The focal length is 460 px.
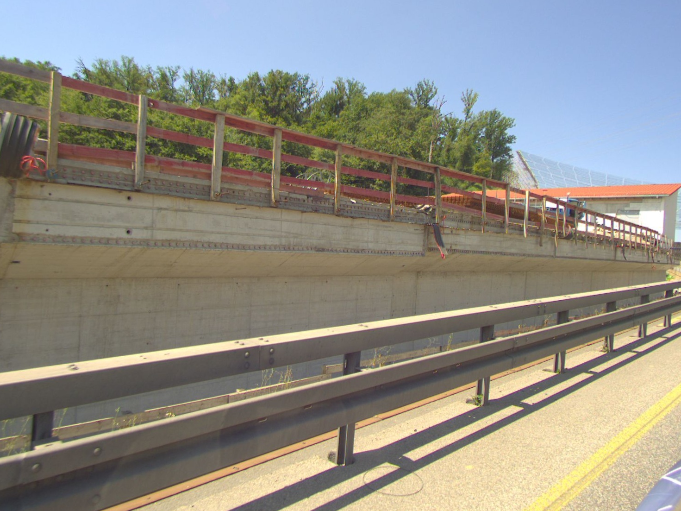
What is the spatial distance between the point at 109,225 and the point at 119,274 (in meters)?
1.34

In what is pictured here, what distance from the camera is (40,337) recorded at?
277 inches

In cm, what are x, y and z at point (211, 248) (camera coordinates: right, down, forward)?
(-233, -12, 815)

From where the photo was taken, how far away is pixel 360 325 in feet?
41.4

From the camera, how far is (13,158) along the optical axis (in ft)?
18.1

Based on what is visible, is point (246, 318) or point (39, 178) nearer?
point (39, 178)

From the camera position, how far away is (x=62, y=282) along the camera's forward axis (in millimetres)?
7256

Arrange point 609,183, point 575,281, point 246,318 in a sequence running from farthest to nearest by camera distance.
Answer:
point 609,183 → point 575,281 → point 246,318

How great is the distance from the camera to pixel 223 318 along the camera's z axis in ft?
31.2

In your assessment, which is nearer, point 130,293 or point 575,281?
point 130,293

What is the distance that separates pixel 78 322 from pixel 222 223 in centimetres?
290

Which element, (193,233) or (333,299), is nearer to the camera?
(193,233)

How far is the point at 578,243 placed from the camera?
22.2 m

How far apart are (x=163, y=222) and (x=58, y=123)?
6.72 ft

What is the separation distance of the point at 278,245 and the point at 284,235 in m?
0.23

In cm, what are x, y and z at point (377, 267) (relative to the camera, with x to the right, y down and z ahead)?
(99, 30, 1255)

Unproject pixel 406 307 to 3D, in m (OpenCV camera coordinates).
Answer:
(2.02, 1.55, 14.37)

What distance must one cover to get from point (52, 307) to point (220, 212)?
312 centimetres

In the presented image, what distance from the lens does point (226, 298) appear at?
9519 mm

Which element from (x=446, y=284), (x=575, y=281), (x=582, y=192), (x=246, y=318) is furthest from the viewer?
(x=582, y=192)

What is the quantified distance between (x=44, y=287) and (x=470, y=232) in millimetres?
11761

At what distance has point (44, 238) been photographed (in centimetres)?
618

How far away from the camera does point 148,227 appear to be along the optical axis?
7233 millimetres
